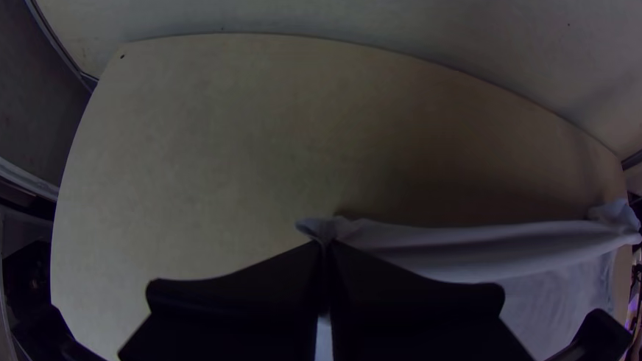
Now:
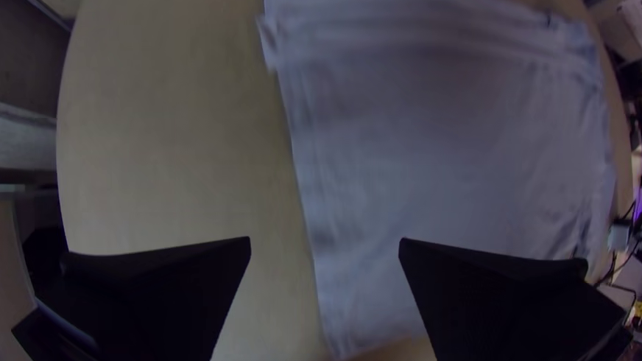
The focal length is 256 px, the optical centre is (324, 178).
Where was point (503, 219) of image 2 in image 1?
out of view
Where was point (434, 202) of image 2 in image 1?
out of view
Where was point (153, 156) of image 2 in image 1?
out of view
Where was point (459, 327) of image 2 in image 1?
on the gripper
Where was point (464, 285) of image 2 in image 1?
on the gripper
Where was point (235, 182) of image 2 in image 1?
out of view
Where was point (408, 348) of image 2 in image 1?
out of view
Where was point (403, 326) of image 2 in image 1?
out of view
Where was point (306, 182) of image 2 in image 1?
out of view
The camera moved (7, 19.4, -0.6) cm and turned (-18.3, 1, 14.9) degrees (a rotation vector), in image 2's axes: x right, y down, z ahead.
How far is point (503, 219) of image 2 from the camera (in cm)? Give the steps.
In image 1: out of view, so can't triangulate
Depth ≈ 22.7 cm
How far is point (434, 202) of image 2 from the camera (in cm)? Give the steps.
In image 1: out of view, so can't triangulate
Depth ≈ 21.9 cm
